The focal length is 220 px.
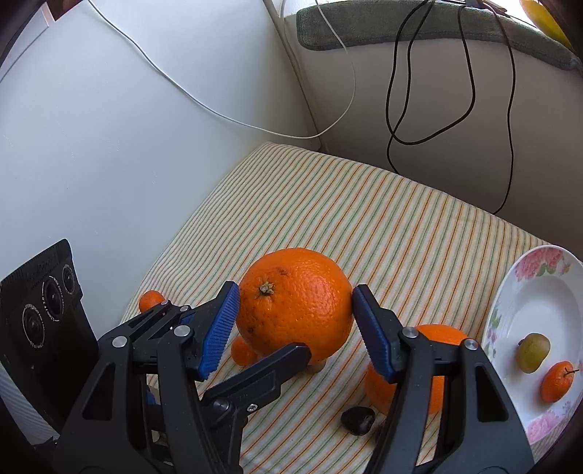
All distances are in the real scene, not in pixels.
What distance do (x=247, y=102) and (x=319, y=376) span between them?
0.378 m

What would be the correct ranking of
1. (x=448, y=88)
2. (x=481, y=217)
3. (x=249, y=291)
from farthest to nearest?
1. (x=448, y=88)
2. (x=481, y=217)
3. (x=249, y=291)

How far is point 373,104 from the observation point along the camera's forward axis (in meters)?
0.308

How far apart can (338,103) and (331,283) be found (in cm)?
36.2

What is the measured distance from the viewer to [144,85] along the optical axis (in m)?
0.190

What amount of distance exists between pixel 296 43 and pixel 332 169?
0.831 ft

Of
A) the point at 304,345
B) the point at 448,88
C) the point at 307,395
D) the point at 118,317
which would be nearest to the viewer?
the point at 304,345

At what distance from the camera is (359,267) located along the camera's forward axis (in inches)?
7.60

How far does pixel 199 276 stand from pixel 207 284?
20mm

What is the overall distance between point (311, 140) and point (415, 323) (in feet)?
1.389

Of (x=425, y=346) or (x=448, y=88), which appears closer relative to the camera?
(x=425, y=346)

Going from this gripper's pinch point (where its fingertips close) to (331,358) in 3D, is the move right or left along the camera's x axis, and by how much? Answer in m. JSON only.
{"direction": "right", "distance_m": 0.029}

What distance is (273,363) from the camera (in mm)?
82

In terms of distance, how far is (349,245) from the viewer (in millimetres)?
208

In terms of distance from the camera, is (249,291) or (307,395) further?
(307,395)

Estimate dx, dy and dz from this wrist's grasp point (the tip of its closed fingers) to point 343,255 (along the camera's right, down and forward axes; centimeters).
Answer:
(4.6, -1.4, 7.7)

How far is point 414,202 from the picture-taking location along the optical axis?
20.6cm

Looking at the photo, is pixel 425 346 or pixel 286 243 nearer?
pixel 425 346

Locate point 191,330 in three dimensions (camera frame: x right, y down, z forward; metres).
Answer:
(-0.039, 0.038, 0.073)

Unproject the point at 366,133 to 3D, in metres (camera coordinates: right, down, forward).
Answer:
(0.135, -0.180, 0.374)

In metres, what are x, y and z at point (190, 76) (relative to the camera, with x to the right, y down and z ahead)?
(-0.141, -0.213, 0.230)

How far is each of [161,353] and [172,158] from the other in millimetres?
282

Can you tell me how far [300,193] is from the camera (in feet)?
0.875

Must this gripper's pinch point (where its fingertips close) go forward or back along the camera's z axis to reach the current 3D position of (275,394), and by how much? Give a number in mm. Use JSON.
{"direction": "back", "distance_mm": 53}

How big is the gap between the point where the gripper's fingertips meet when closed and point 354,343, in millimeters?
78

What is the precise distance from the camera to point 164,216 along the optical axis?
0.291 m

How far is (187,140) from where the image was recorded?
10.78 inches
